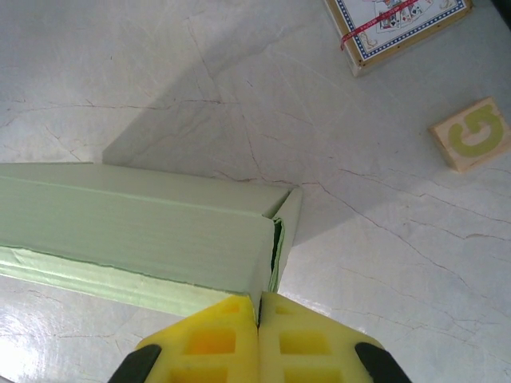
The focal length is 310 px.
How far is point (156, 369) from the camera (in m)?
0.06
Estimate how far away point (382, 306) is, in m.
0.20
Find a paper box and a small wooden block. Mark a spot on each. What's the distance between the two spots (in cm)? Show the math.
Paper box: at (146, 238), depth ≈ 10.4 cm
Small wooden block: at (474, 136), depth ≈ 16.1 cm
Difference across the image ≈ 15.7 cm
Depth difference = 16.1 - 10.4 = 5.7 cm
Total distance = sqrt(difference across the image^2 + depth difference^2) = sqrt(15.7^2 + 5.7^2) = 16.7 cm
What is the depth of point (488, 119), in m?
0.16
